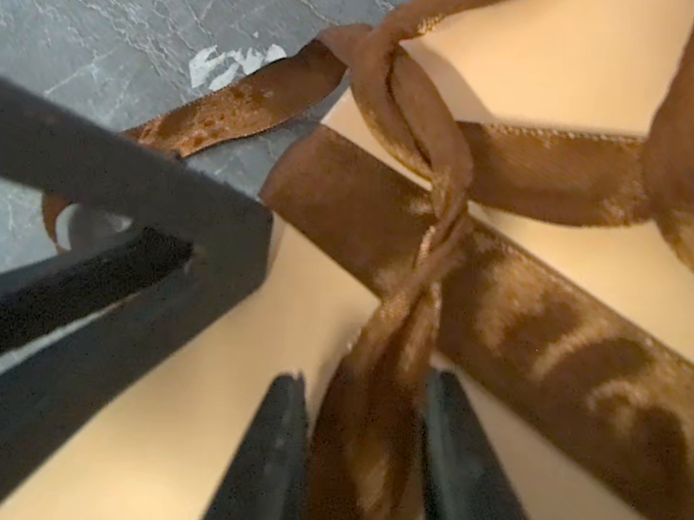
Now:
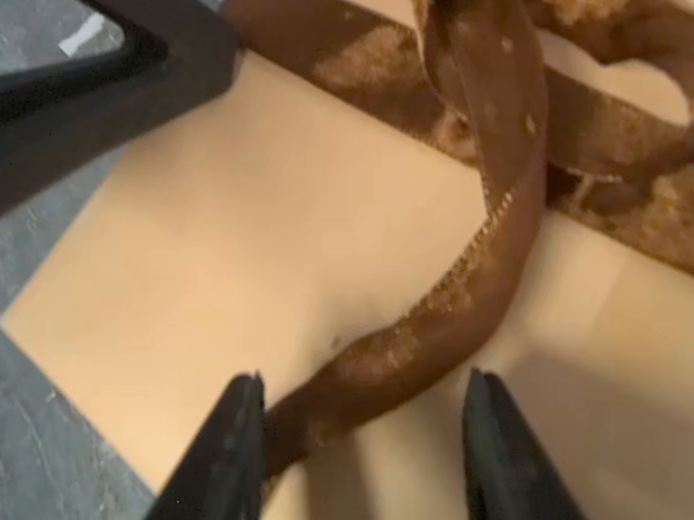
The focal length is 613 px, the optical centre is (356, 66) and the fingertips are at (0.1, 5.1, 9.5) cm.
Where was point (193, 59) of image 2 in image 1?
[220, 258]
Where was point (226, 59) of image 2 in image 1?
[260, 248]
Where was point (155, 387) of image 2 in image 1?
out of view
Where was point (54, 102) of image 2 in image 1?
[57, 325]
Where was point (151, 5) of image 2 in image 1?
[171, 206]
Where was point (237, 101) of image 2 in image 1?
[272, 292]
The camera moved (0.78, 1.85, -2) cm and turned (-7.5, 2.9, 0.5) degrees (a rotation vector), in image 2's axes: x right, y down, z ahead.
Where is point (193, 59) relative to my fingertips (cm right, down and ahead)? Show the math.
Match in image 1: (220, 258)
Lens distortion: small, but non-square pixels can throw off triangulation
Estimated depth ~ 12.3 cm
Right of the camera = (x - centre x) * depth / focal length = (193 - 356) * 12.3 / 613 = -3.3 cm
Down from the camera = (y - centre y) * depth / focal length = (59 - 66) * 12.3 / 613 = -0.1 cm
From the fingertips = (right, down, depth) - fingertips = (-3.3, -0.1, 12.3) - (0.1, 5.1, 9.5) = (-3.4, -5.2, 2.8) cm
Between the fingers? no
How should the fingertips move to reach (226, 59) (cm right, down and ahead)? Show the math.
Match in image 1: (260, 248)
Lens distortion: small, but non-square pixels can throw off triangulation
Estimated depth ~ 13.1 cm
Right of the camera = (x - centre x) * depth / focal length = (226 - 356) * 13.1 / 613 = -2.8 cm
Down from the camera = (y - centre y) * depth / focal length = (59 - 66) * 13.1 / 613 = -0.1 cm
From the fingertips = (right, down, depth) - fingertips = (-2.8, -0.1, 13.1) - (0.1, 5.1, 9.5) = (-2.9, -5.2, 3.6) cm
Between the fingers? no
